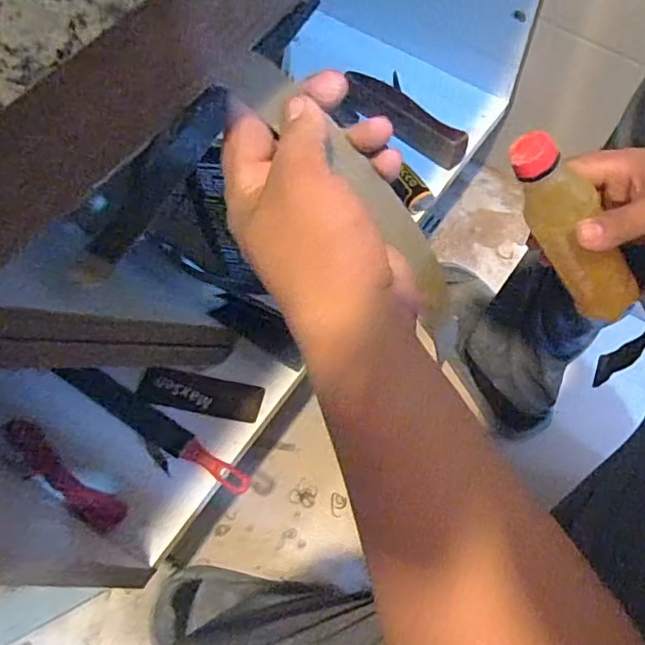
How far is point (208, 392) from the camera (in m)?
0.625
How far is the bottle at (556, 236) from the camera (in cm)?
41.2
